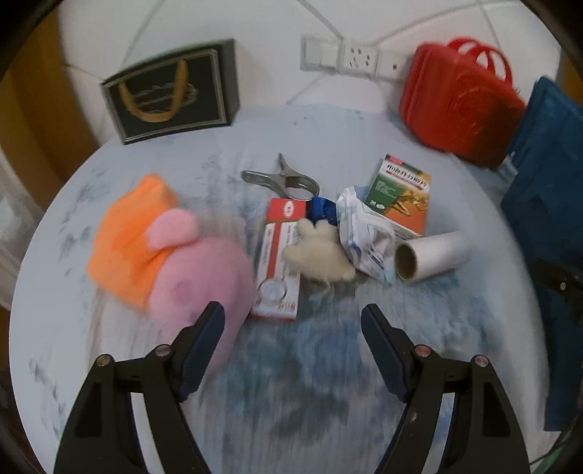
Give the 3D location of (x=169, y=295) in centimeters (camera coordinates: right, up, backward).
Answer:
(-8.5, -3.4, -14.1)

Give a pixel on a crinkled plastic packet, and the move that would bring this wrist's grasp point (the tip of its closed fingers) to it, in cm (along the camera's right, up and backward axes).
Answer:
[368, 233], offset (6.2, 4.5, -3.7)

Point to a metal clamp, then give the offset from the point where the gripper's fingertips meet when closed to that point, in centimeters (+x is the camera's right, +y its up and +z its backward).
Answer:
(288, 181), offset (-0.1, 11.8, -14.5)

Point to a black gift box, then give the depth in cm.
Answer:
(171, 91), 28.7 cm

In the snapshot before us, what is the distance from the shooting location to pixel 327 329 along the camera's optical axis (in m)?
0.194

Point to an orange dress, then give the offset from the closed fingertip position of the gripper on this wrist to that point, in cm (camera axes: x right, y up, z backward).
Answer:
[164, 255], offset (-9.4, 2.8, -2.0)

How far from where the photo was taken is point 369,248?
17.0cm

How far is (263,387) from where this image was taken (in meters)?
0.164

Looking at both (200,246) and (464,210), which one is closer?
(200,246)

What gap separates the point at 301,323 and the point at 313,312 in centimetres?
1.5

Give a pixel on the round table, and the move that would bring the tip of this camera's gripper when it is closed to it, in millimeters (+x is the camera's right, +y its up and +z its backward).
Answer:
(328, 139), offset (68, 222, -224)

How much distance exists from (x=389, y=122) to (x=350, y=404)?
522 millimetres

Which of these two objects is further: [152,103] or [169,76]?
[152,103]

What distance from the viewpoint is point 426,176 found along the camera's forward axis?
0.945ft

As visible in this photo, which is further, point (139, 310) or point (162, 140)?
point (162, 140)

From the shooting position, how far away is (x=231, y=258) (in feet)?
0.535

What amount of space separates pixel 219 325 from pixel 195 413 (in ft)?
0.431

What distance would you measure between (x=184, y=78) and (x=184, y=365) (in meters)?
0.413

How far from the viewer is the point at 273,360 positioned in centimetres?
17.8

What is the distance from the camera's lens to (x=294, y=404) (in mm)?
157

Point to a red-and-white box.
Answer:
[276,256]

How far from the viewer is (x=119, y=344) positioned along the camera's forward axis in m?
0.170

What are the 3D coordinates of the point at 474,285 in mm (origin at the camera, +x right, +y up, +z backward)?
(240, -50, -214)
